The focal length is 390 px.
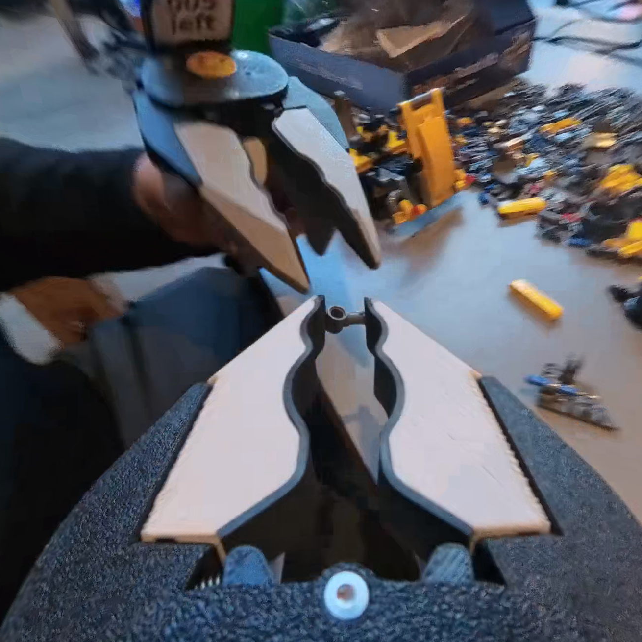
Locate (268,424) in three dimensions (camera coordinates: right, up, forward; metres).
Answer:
(-0.011, -0.022, 0.083)

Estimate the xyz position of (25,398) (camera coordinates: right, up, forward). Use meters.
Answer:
(-0.192, -0.052, 0.273)

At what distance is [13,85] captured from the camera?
13.162 ft

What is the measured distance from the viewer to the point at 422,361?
100mm

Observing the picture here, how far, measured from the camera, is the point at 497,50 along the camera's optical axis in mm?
486

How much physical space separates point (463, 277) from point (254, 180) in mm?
173

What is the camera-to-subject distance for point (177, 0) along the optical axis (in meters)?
0.20

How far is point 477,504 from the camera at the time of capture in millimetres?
64

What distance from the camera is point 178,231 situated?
0.980 ft

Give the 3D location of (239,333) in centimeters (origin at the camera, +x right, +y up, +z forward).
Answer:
(-7.9, -1.4, 40.4)

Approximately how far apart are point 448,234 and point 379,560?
24.8 centimetres

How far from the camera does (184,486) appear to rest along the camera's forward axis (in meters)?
0.07

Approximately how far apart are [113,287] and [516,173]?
4.001ft

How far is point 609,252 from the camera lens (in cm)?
26.8

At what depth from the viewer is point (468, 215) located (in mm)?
337

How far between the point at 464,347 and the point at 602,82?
1.623ft

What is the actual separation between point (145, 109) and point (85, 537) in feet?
0.65

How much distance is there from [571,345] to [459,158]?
0.25 metres
